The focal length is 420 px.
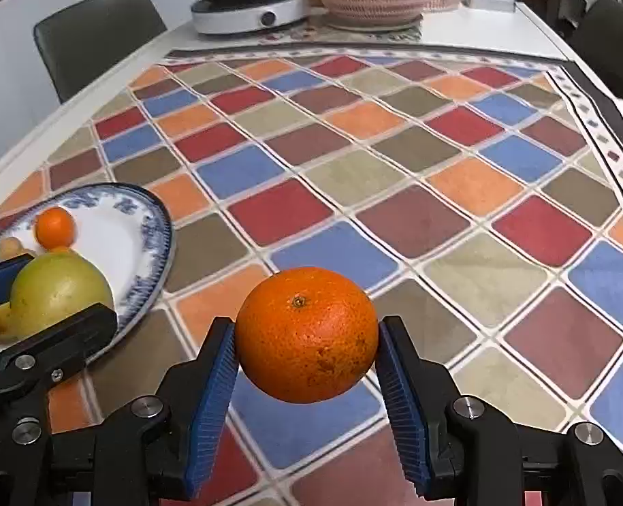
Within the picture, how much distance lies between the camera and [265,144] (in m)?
0.42

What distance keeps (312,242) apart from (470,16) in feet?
2.41

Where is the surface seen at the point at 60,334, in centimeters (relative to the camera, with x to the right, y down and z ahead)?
(-8.7, 3.0, 12.6)

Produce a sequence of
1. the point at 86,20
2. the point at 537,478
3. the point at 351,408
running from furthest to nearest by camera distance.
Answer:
the point at 86,20 → the point at 351,408 → the point at 537,478

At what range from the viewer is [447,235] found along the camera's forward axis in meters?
0.30

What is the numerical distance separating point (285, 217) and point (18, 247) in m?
0.25

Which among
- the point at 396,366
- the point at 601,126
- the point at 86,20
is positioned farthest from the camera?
the point at 86,20

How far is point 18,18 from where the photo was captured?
2.731ft

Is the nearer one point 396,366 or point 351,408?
point 396,366

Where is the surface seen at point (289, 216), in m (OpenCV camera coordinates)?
(-0.018, -0.029, 0.334)

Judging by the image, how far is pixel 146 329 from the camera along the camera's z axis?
0.872 ft

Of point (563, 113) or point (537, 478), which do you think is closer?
point (537, 478)

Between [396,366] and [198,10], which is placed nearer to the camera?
[396,366]

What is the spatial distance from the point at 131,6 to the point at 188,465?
3.659 feet

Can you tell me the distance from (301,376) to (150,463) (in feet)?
0.15

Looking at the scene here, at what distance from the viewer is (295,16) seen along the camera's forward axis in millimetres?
702

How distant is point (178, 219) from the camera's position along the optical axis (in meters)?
0.34

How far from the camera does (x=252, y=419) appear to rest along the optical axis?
21.9cm

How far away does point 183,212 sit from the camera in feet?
1.15

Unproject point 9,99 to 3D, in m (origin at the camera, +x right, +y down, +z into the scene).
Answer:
(-0.844, -0.406, 0.888)

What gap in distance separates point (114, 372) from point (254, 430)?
10.1 cm

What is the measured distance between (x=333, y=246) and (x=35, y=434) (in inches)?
10.08

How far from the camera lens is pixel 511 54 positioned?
1.882 feet
